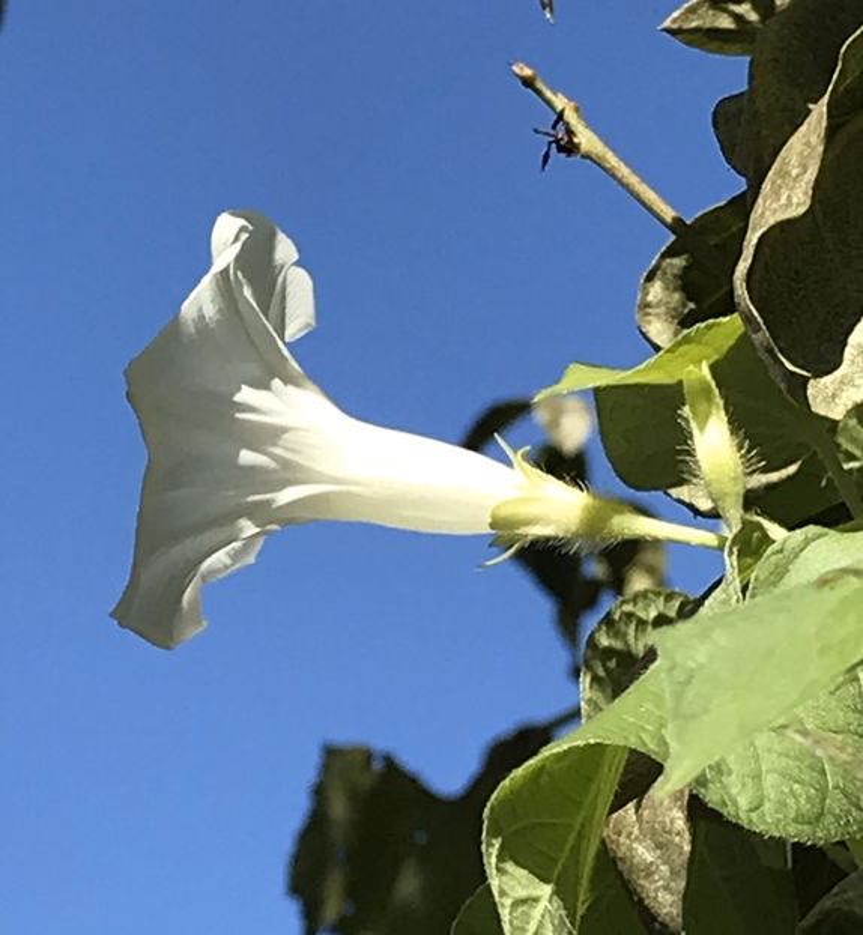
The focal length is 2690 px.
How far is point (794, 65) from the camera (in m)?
0.299
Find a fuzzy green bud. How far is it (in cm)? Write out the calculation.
Pixel: (714, 445)
Endpoints: (693, 367), (737, 528)
Apparent size = sqrt((737 - 693)**2 + (528 - 367)**2) = 167 px
True size ~ 1.8 cm
Distance = focal length * true size / apparent size = 2690 * 1.8 / 167 = 29.0 cm
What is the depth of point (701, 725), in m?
0.196
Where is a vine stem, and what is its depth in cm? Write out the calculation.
Pixel: (615, 166)
Endpoints: (513, 65), (725, 277)
Apparent size = sqrt((725 - 513)**2 + (277 - 65)**2) = 300 px
True size ~ 3.7 cm
Distance = focal length * true size / apparent size = 2690 * 3.7 / 300 = 33.2 cm
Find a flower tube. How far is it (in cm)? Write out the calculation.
Pixel: (289, 447)
Endpoints: (131, 402), (699, 541)
Apparent size = sqrt((699 - 131)**2 + (541 - 402)**2) = 585 px
True size ~ 7.4 cm
Distance = focal length * true size / apparent size = 2690 * 7.4 / 585 = 34.0 cm
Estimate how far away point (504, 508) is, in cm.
32.9
